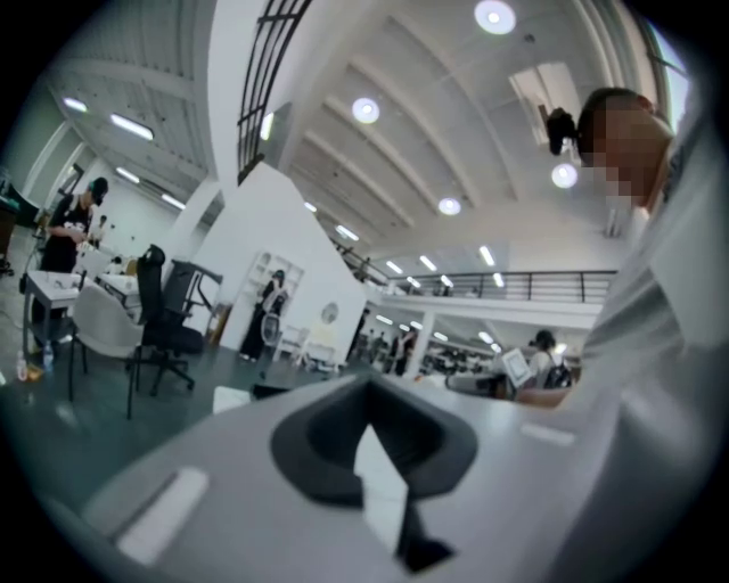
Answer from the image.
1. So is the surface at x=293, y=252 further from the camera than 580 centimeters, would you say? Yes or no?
No
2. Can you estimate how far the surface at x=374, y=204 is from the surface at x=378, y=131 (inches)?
Looks like 115.9 inches.
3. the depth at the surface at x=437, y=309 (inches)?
Approximately 186.5 inches.
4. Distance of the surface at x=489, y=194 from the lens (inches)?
Depth: 170.5 inches.
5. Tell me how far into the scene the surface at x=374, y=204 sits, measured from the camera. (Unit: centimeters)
Roughly 668.5 centimeters from the viewpoint.
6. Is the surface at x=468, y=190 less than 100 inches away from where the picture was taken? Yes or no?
No
